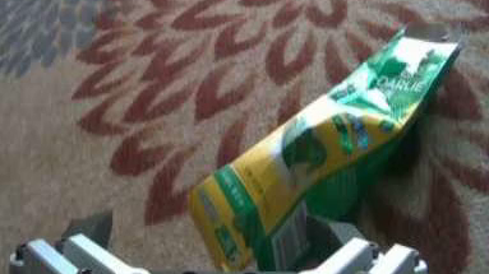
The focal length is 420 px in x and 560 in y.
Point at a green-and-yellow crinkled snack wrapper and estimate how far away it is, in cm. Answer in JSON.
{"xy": [327, 147], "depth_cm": 26.3}
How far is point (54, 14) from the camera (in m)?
0.607
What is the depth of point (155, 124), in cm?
39.5
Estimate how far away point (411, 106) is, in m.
0.281
